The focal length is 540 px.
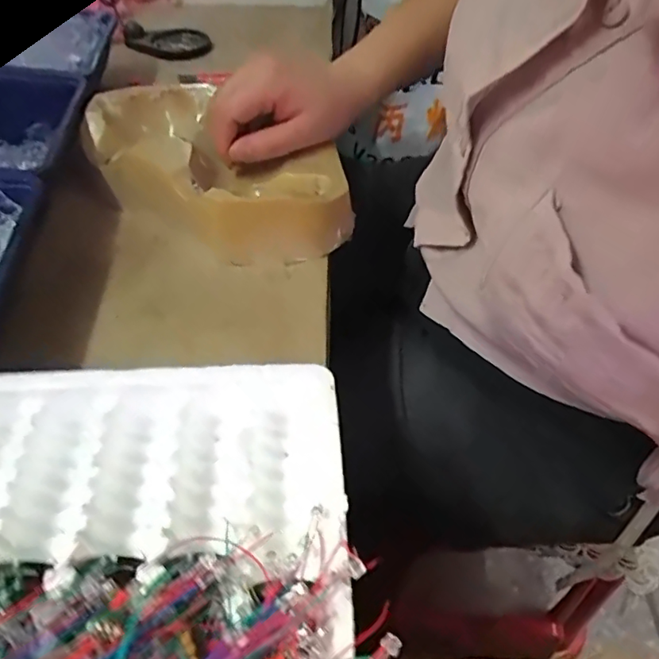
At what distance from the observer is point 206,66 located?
654mm

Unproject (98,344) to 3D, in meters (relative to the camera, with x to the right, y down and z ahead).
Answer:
(-0.131, 0.009, 0.308)

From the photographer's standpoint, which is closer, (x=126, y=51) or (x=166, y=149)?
(x=166, y=149)

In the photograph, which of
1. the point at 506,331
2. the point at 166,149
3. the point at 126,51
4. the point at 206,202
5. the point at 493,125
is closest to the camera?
the point at 493,125

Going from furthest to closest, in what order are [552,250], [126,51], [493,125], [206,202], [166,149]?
[126,51] → [166,149] → [206,202] → [493,125] → [552,250]

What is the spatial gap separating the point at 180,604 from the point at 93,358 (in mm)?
159

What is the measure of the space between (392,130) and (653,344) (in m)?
0.91

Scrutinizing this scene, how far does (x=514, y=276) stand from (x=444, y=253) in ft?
0.36

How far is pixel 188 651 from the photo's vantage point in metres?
0.17

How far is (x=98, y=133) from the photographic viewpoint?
1.306 feet

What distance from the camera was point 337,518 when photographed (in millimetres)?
209

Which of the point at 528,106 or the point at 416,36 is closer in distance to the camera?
the point at 528,106

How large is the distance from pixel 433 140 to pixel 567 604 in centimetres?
80.8

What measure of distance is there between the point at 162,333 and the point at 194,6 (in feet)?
1.86

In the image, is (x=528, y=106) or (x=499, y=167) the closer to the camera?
(x=528, y=106)

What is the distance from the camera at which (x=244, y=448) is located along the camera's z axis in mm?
264

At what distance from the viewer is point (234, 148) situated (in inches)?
14.87

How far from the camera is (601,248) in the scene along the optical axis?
192 mm

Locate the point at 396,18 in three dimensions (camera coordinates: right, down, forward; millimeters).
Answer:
(54, -249, 436)

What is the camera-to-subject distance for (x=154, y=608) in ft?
0.60

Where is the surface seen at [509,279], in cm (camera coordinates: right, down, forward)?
(8.5, -2.3, 25.7)

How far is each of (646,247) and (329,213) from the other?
220 mm

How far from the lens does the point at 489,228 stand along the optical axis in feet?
0.87
